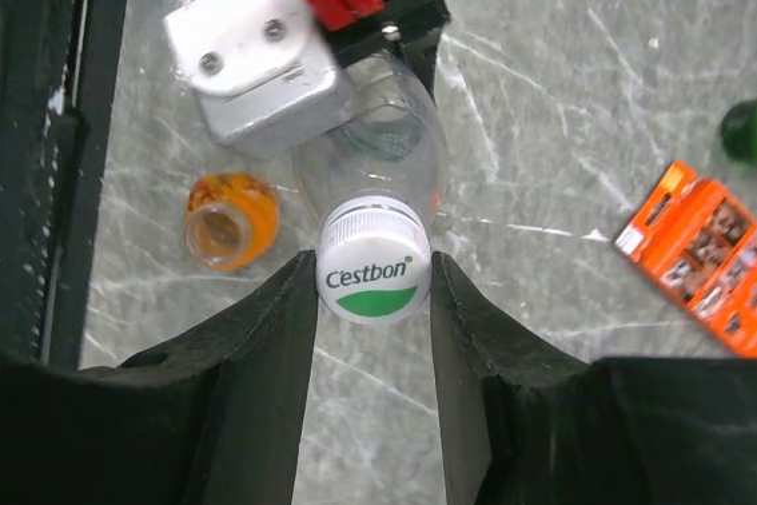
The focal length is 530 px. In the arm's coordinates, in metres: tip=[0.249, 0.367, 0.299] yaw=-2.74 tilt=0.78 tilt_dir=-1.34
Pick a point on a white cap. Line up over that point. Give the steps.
White cap: pixel (374, 255)
Going straight down, the gripper lands at: (373, 265)
Offset right in the picture ~ -0.001 m
Offset up in the picture ~ 0.006 m
Picture right, in the arm's axes = (cos(yaw), sin(yaw)) = (cos(-2.74), sin(-2.74)) = (-0.920, -0.391)
Picture up, in the arm's axes = (-sin(yaw), cos(yaw)) = (0.391, -0.920)
Move = offset right * picture right + offset up * picture up = -0.001 * (-0.920, -0.391) + 0.006 * (0.391, -0.920) = (0.003, -0.005) m
Goal = tip + move = (0.249, 0.367) + (0.003, -0.005) = (0.252, 0.362) m
Length of the move = sqrt(0.003**2 + (-0.005)**2) = 0.006 m
Lined up before moving (within 0.02 m)? 0.006 < 0.02, so yes
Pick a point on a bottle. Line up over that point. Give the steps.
Bottle: pixel (231, 209)
Going straight down, the gripper lands at: (373, 265)
Offset right in the picture ~ -0.064 m
Offset up in the picture ~ -0.005 m, after correcting for the viewing angle (in raw pixels, the point is above the landing spot)
Picture right, in the arm's axes = (cos(yaw), sin(yaw)) = (cos(-2.74), sin(-2.74)) = (-0.920, -0.391)
Picture up, in the arm's axes = (-sin(yaw), cos(yaw)) = (0.391, -0.920)
Move = offset right * picture right + offset up * picture up = -0.064 * (-0.920, -0.391) + (-0.005) * (0.391, -0.920) = (0.057, 0.030) m
Goal = tip + move = (0.249, 0.367) + (0.057, 0.030) = (0.306, 0.397) m
Length of the move = sqrt(0.057**2 + 0.030**2) = 0.064 m
Lined up before moving (within 0.02 m)? 0.064 >= 0.02, so no
